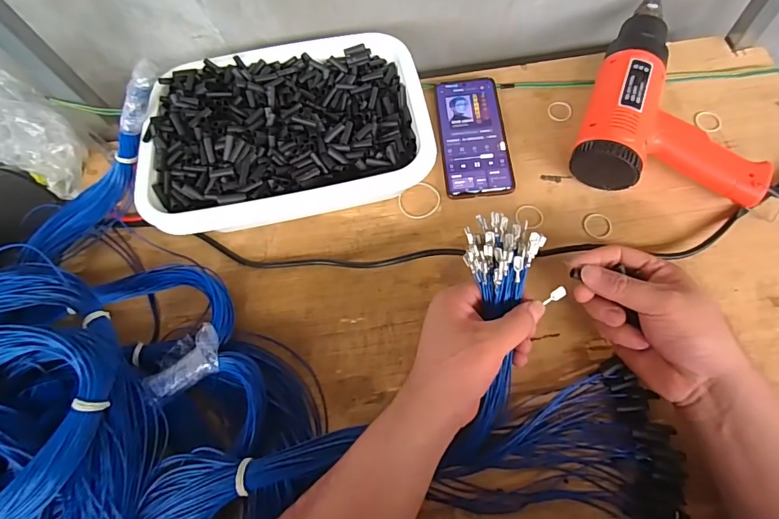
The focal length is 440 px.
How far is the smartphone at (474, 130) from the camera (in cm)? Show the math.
Edge pixels: (466, 79), (482, 195)
Actual span parallel to the image plane ≈ 14.1 cm
Apparent span = sqrt((482 - 466)^2 + (195 - 79)^2) = 117 px
Distance from the camera = focal length * actual span / apparent span = 440 * 14.1 / 117 = 53.0 cm
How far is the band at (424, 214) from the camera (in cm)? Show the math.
Edge pixels: (401, 212), (438, 191)
Actual span parallel to the image plane ≈ 4.9 cm
Apparent span = sqrt((438 - 401)^2 + (212 - 191)^2) = 43 px
Distance from the camera = focal length * actual span / apparent span = 440 * 4.9 / 43 = 50.1 cm
